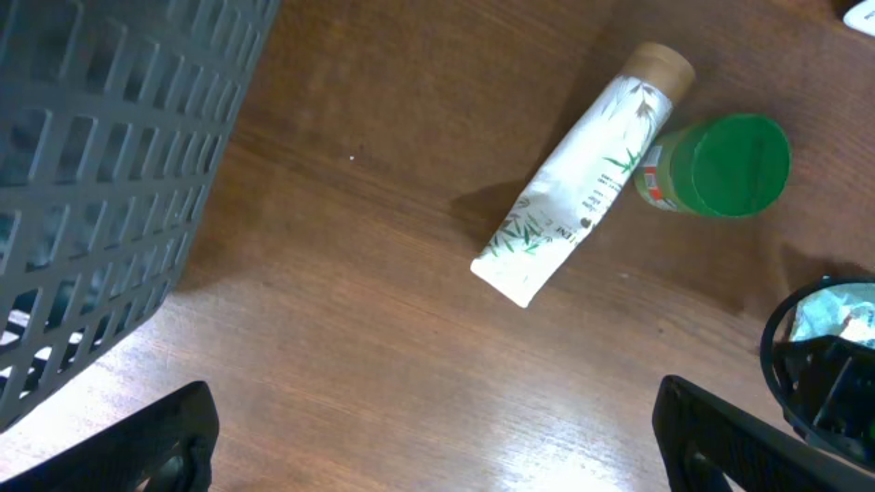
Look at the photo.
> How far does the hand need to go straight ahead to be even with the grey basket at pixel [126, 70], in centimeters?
11.9
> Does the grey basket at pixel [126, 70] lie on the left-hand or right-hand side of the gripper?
left
